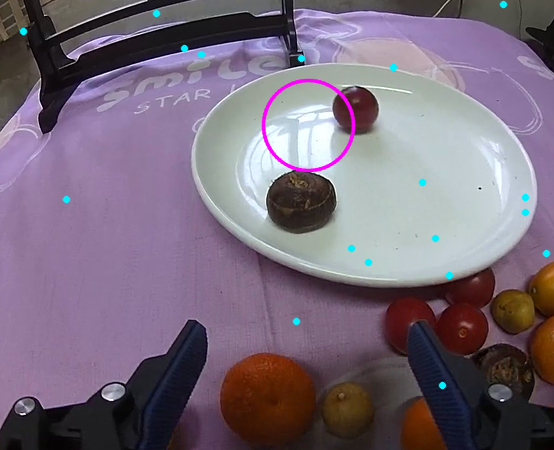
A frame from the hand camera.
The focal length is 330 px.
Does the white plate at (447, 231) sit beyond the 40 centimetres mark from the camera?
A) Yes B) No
B

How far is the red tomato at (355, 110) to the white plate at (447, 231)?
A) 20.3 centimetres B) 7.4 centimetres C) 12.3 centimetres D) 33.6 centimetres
C

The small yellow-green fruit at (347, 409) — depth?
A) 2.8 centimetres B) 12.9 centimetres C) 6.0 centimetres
B

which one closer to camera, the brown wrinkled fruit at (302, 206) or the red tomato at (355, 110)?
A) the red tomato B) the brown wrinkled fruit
B

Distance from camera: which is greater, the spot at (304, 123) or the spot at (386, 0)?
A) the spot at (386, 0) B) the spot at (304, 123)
A

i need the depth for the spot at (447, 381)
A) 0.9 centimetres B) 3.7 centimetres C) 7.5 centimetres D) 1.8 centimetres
C

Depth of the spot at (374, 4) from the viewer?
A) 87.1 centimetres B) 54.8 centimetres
A

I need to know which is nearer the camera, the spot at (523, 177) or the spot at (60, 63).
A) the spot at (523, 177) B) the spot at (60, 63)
A

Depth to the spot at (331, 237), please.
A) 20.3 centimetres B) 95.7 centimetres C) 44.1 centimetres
A

